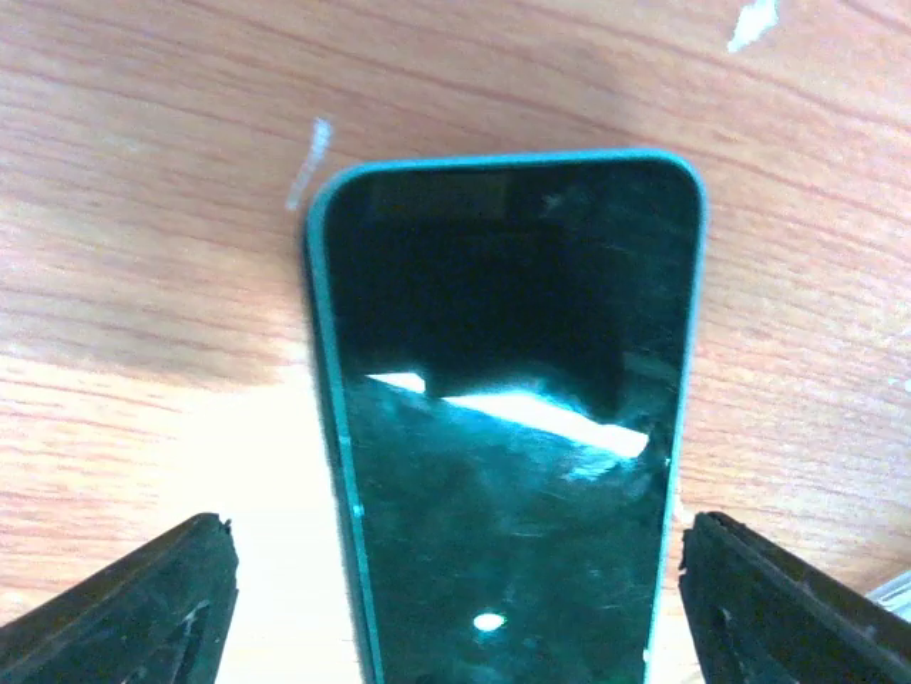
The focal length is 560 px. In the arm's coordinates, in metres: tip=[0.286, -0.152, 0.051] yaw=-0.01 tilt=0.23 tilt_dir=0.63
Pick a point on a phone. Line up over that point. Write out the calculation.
Phone: pixel (504, 299)
Going straight down, the gripper lands at: (436, 472)
Error right in the image ≈ 0.014 m
Error up in the image ≈ 0.038 m
Image right, in the arm's axes = (cos(yaw), sin(yaw)) = (cos(-0.01), sin(-0.01)) = (1.000, -0.010)
Image up, in the arm's axes = (-sin(yaw), cos(yaw)) = (0.010, 1.000)
Move = error right × image right + error up × image up = 0.014 × (1.000, -0.010) + 0.038 × (0.010, 1.000) = (0.014, 0.038) m
Target = tip + move = (0.286, -0.152) + (0.014, 0.038) = (0.300, -0.114) m
Distance to move = √(0.014² + 0.038²) = 0.040 m
Lined up before the move (within 0.02 m)? 0.040 ≥ 0.02, so no
